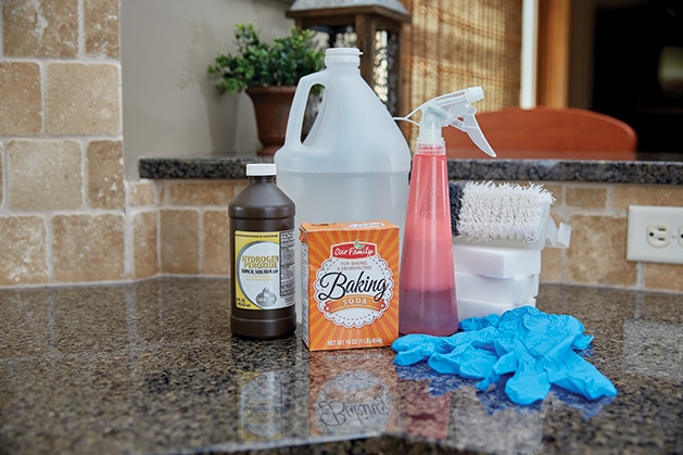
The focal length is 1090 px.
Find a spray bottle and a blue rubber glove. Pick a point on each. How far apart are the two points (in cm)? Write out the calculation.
Spray bottle: at (433, 217), depth: about 111.8 cm
Blue rubber glove: at (514, 354), depth: about 102.6 cm
Offset in the image plane: about 14.6 cm
Depth offset = 111.8 - 102.6 = 9.2 cm
Total distance = sqrt(offset in the image plane^2 + depth offset^2) = sqrt(14.6^2 + 9.2^2) = 17.3 cm
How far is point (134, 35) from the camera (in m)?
1.504
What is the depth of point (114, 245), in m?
1.439
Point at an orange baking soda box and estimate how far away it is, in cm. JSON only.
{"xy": [350, 285], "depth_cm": 108.2}
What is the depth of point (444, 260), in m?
1.120
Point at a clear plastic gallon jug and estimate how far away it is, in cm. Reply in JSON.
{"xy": [344, 152], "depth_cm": 114.5}
